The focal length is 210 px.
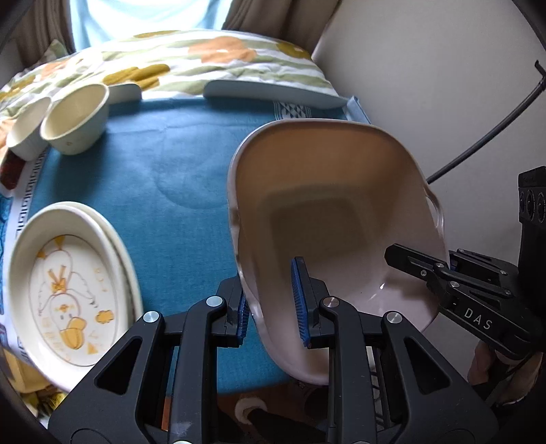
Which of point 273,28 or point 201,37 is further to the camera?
point 273,28

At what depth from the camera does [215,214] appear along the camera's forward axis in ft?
0.712

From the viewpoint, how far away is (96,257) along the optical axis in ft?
0.447

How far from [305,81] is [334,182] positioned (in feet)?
2.438

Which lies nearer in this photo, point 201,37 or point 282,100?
point 282,100

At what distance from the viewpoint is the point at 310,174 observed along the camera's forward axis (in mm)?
148

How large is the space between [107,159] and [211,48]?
2.581ft

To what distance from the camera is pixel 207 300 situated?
0.246ft

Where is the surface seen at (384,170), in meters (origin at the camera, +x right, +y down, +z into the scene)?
(0.088, -0.031, 0.150)

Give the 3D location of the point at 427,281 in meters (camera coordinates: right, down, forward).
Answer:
(0.100, 0.047, 0.104)

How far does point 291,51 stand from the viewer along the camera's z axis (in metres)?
0.832

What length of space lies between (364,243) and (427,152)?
1.946 feet

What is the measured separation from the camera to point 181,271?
18.1 centimetres

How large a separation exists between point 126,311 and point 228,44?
1.007 metres

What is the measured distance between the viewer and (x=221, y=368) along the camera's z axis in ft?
0.489

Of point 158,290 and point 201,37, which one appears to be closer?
point 158,290

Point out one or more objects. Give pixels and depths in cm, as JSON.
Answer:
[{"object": "blue cloth", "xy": [163, 164], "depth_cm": 22.5}, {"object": "pink dish", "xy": [327, 218], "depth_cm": 16.2}]

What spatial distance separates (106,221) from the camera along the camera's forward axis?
14.6 centimetres
